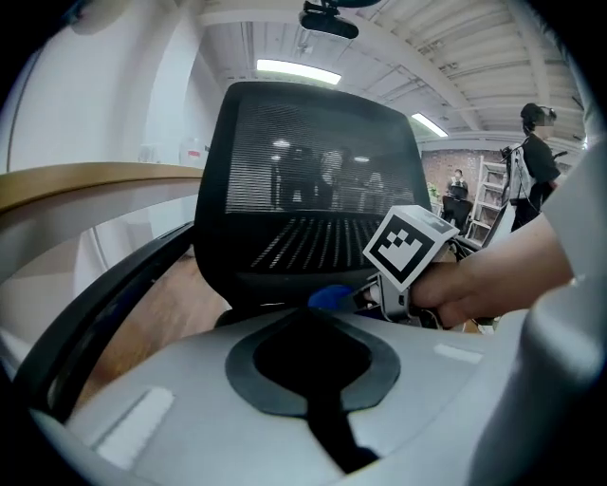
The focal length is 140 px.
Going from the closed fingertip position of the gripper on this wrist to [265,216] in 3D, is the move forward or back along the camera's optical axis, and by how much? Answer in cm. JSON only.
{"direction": "forward", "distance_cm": 12.1}

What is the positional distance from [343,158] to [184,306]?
3.930 ft

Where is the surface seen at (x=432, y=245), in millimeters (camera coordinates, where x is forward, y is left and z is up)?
(89, -100, -4)

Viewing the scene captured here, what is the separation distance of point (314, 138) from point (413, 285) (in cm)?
29.2

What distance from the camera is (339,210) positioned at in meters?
0.269

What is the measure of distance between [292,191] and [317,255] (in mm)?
129

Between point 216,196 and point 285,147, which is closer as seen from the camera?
point 216,196

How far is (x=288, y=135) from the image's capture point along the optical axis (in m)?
0.238

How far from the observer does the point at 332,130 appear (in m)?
0.257

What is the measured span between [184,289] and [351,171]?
4.302 ft

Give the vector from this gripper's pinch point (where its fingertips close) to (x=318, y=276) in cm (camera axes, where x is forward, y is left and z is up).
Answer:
(18.5, -2.2, -2.5)

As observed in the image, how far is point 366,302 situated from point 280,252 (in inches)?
6.27

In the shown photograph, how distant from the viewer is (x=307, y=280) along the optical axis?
0.961 ft

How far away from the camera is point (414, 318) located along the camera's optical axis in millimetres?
114

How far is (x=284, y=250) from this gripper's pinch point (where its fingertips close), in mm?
152

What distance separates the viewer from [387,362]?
0.042 m

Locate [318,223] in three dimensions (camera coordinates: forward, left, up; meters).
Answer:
(0.264, -0.027, 0.030)

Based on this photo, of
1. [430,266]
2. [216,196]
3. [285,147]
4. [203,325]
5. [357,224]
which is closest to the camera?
[430,266]

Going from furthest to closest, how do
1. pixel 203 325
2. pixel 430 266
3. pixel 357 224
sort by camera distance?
pixel 203 325 > pixel 357 224 > pixel 430 266

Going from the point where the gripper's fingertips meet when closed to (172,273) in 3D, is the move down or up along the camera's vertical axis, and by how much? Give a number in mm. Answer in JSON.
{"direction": "down", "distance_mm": 258}

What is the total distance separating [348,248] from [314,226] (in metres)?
0.087

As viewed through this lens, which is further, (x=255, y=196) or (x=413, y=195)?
(x=413, y=195)

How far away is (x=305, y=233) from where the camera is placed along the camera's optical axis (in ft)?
0.852

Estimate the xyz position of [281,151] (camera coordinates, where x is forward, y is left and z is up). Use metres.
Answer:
(0.235, 0.041, 0.161)

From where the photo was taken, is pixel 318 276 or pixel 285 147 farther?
pixel 318 276

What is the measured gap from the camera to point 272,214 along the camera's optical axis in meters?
0.236

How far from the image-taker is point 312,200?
25.5 centimetres
